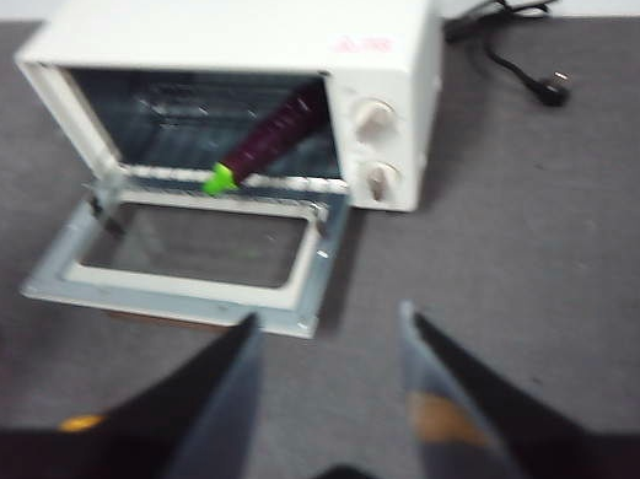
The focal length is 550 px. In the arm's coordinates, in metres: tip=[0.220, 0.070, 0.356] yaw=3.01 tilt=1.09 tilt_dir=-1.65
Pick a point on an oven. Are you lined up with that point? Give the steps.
Oven: at (302, 22)
Spot straight below the gripper: below the image
Gap right in the image ≈ -0.042 m
Gap up in the image ≈ 0.365 m
Image right, in the arm's axes = (cos(yaw), sin(yaw)) = (cos(3.01), sin(3.01)) = (-0.991, 0.131)
Image up, in the arm's axes = (-sin(yaw), cos(yaw)) = (-0.131, -0.991)
Move = gap right × image right + gap up × image up = -0.042 × (-0.991, 0.131) + 0.365 × (-0.131, -0.991) = (-0.006, -0.367) m
Goal = tip + move = (0.220, 0.070) + (-0.006, -0.367) = (0.214, -0.297) m
Length of the move = √((-0.006)² + (-0.367)²) = 0.367 m
Lined up (within 0.02 m)? 0.367 ≥ 0.02, so no
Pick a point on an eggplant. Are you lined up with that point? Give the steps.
Eggplant: at (273, 138)
Spot straight below the gripper: below the image
Gap right in the image ≈ -0.080 m
Gap up in the image ≈ 0.333 m
Image right, in the arm's axes = (cos(yaw), sin(yaw)) = (cos(3.01), sin(3.01)) = (-0.991, 0.131)
Image up, in the arm's axes = (-sin(yaw), cos(yaw)) = (-0.131, -0.991)
Move = gap right × image right + gap up × image up = -0.080 × (-0.991, 0.131) + 0.333 × (-0.131, -0.991) = (0.036, -0.340) m
Goal = tip + move = (0.220, 0.070) + (0.036, -0.340) = (0.256, -0.270) m
Length of the move = √(0.036² + (-0.340)²) = 0.342 m
Lined up (within 0.02 m)? 0.342 ≥ 0.02, so no
